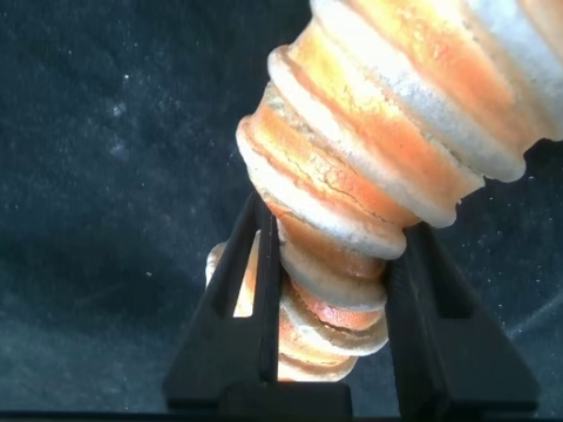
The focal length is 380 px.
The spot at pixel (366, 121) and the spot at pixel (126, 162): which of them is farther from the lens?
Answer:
the spot at pixel (126, 162)
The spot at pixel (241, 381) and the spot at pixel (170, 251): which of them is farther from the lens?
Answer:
the spot at pixel (170, 251)
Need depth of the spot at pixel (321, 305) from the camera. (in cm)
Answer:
about 9.4 cm
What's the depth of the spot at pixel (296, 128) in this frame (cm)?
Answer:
about 8.1 cm
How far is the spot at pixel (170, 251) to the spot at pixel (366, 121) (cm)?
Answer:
about 8.8 cm
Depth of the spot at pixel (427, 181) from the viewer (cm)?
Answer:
about 7.9 cm
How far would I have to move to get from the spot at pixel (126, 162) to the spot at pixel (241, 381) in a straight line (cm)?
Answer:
about 8.2 cm
